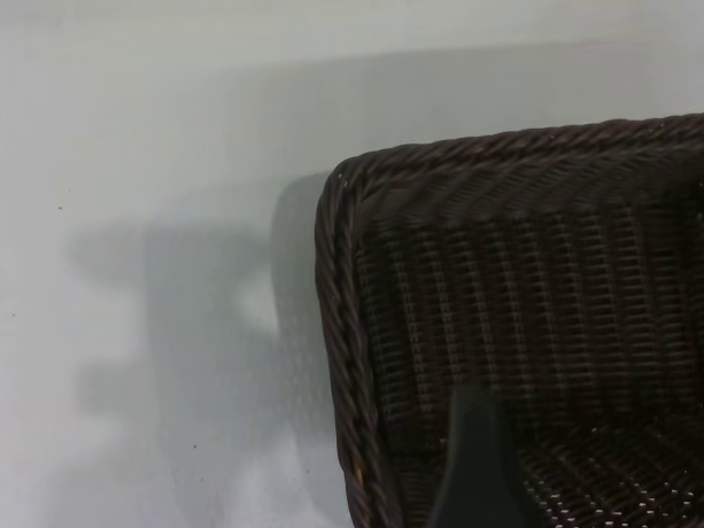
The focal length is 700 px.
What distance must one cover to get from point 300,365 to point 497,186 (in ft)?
0.445

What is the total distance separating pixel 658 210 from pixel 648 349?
0.249 ft

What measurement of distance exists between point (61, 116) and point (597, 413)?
0.313 metres

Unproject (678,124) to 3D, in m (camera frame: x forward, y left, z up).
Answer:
(0.274, -0.126, 0.054)

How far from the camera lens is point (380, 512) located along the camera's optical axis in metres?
0.269

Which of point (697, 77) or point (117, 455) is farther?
point (697, 77)

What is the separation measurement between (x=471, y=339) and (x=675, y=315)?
0.384ft

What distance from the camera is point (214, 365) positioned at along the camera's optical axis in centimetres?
35.7

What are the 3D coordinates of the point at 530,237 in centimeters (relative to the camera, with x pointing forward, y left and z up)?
(37.5, -9.5, 1.4)

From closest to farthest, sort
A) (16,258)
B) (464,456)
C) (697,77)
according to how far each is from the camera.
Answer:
(464,456) → (16,258) → (697,77)

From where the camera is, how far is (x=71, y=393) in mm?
343

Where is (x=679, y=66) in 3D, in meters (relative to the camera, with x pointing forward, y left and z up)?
(0.403, -0.186, 0.113)

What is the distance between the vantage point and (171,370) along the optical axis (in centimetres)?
35.3

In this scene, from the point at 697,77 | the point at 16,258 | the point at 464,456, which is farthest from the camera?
the point at 697,77

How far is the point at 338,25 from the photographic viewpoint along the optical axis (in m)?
0.373

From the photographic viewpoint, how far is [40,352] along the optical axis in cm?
34.2

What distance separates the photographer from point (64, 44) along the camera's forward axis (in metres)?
0.351

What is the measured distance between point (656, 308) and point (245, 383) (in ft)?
0.738

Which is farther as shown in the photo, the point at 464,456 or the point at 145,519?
the point at 145,519

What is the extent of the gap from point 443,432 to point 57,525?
0.629ft

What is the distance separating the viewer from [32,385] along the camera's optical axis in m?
0.340

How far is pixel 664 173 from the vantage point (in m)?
0.358

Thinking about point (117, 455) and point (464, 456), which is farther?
point (117, 455)
